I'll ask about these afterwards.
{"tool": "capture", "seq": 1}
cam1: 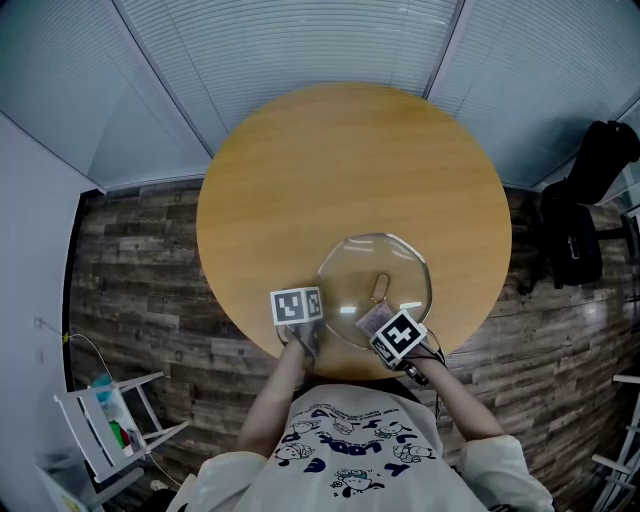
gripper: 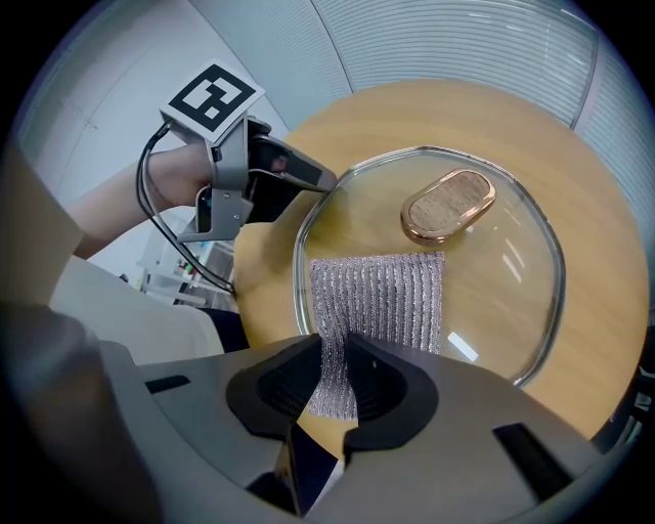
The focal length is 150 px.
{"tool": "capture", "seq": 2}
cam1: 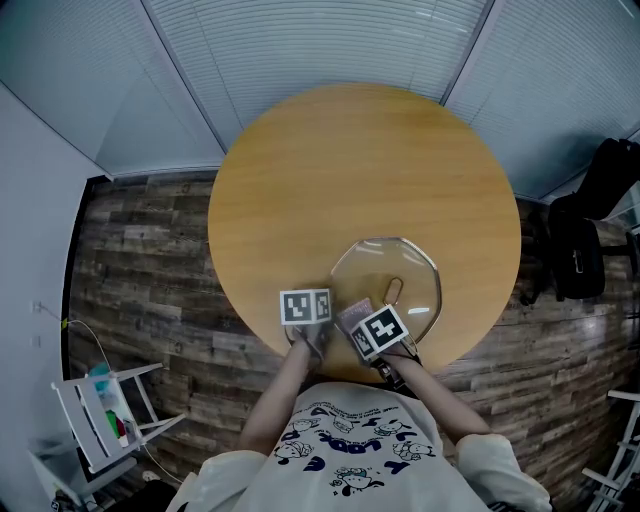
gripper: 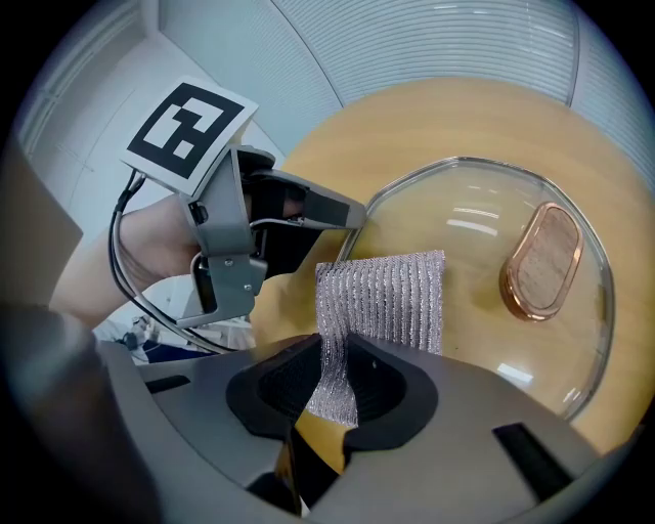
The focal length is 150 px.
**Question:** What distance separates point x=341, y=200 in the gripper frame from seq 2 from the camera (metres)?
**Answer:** 0.123

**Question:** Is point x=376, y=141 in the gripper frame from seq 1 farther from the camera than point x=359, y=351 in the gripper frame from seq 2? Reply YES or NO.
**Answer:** YES.

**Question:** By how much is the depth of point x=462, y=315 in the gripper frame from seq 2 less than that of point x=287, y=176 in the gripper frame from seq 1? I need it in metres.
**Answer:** 0.040

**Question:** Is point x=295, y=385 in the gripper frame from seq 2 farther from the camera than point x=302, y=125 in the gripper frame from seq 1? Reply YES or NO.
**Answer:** NO.

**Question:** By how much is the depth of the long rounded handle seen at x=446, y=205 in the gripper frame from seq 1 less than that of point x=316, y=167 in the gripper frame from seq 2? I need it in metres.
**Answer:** 0.211

